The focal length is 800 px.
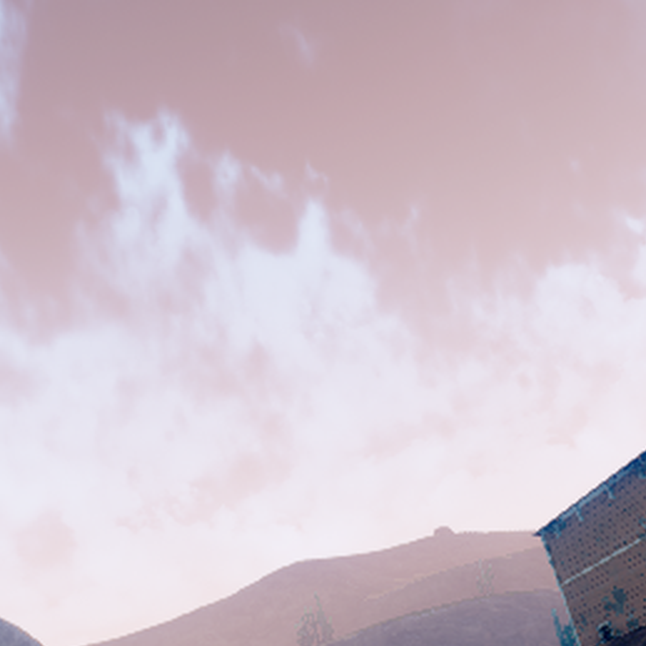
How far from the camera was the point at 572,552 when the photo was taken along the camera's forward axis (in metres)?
26.5

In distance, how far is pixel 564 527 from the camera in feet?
88.3

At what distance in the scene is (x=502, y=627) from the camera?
74.3 metres

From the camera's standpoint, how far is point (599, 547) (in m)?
24.9
